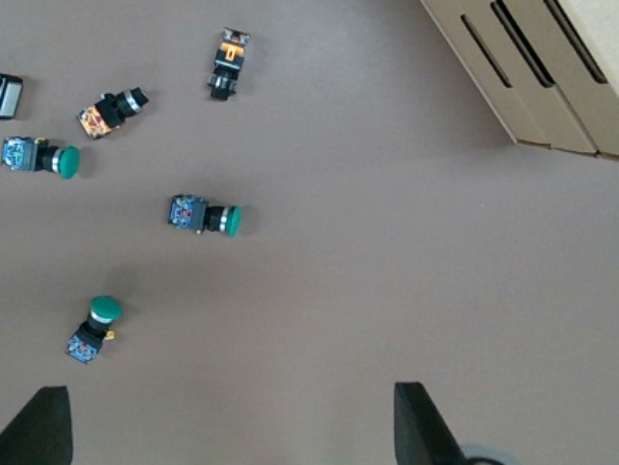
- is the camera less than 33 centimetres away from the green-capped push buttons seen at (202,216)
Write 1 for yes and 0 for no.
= 0
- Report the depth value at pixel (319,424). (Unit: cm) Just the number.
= 72.3
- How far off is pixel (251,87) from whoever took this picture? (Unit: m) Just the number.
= 0.616
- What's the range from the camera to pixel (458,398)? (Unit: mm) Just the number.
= 727
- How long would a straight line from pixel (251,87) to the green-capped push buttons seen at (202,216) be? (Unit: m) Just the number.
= 0.158
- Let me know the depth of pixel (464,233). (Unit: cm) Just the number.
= 67.5
